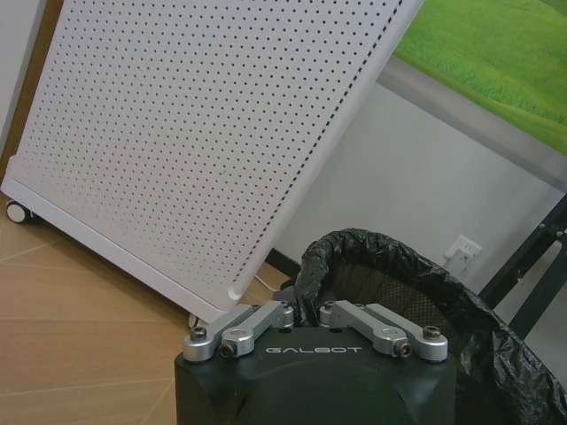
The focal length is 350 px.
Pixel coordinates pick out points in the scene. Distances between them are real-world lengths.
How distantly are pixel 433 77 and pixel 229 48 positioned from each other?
0.679 metres

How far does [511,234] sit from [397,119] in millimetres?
497

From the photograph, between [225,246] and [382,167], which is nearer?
[225,246]

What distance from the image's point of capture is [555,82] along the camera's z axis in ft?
3.120

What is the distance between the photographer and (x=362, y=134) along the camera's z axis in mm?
1075

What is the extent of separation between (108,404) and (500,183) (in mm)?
1112

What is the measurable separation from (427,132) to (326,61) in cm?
59.5

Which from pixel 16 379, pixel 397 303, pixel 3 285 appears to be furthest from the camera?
pixel 3 285

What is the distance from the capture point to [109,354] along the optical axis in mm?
607

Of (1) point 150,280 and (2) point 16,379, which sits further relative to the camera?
(1) point 150,280

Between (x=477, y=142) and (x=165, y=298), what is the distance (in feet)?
3.156

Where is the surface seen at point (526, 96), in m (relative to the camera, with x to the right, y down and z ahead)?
(0.677, -0.340, 0.971)

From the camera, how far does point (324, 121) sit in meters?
0.587

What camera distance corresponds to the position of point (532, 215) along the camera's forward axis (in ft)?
3.404

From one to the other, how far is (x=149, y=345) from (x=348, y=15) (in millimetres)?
680

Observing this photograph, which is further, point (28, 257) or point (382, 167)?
point (382, 167)

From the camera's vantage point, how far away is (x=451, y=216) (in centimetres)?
108.2

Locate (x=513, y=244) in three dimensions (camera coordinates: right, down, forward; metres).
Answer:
(0.702, 0.082, 1.067)

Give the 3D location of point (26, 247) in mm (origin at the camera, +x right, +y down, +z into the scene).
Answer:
(-538, 61, 719)

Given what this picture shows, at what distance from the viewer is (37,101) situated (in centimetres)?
67.5

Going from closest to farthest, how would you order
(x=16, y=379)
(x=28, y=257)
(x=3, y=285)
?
(x=16, y=379) → (x=3, y=285) → (x=28, y=257)

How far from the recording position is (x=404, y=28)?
561 millimetres

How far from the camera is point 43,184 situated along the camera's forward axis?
71.4 cm
